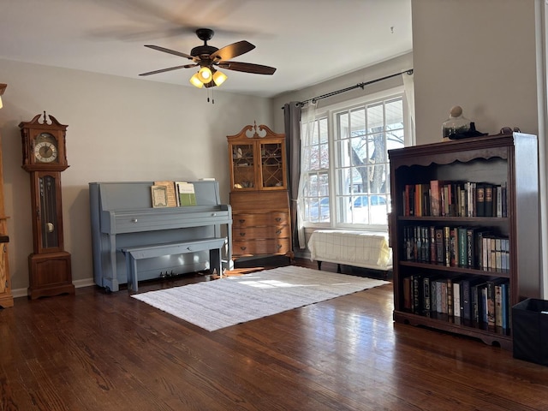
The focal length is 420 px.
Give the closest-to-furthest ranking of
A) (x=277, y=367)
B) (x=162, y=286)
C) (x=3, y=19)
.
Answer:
1. (x=277, y=367)
2. (x=3, y=19)
3. (x=162, y=286)

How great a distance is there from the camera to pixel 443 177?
321 cm

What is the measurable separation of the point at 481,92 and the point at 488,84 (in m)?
0.07

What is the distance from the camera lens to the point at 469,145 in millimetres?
2699

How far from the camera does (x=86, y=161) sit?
5168mm

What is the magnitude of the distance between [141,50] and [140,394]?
360cm

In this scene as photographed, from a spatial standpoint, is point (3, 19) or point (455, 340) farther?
point (3, 19)

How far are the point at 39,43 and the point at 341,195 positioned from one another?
4.02m

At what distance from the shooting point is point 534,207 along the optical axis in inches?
107

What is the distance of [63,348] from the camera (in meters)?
2.90

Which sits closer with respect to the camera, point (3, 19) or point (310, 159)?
point (3, 19)

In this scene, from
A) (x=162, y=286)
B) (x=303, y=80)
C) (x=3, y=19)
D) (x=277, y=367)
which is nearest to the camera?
(x=277, y=367)

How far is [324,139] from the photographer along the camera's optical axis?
620cm

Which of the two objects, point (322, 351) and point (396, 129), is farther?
point (396, 129)

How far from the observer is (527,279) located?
2.65m

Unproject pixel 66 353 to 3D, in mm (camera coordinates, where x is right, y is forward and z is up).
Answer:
(-1393, 2818, -991)

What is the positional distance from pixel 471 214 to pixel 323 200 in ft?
11.5

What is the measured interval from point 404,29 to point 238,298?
3.12 meters

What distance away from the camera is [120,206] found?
4.93m

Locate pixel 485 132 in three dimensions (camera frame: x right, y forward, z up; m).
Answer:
(1.51, 3.00, 0.52)

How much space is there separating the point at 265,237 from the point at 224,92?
2.32m

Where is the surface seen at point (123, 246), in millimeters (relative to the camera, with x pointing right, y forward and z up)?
(-1805, 5047, -488)

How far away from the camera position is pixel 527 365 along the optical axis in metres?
2.38
